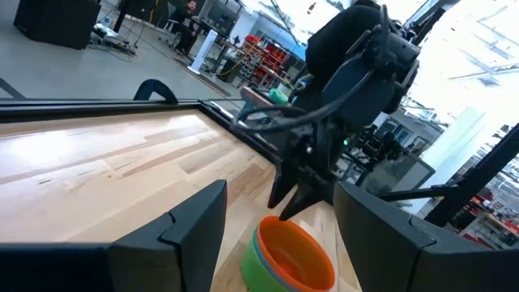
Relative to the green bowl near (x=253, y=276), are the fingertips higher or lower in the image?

Higher

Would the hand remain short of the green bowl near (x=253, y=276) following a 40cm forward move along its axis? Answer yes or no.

No

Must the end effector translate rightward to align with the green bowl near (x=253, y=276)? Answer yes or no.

No

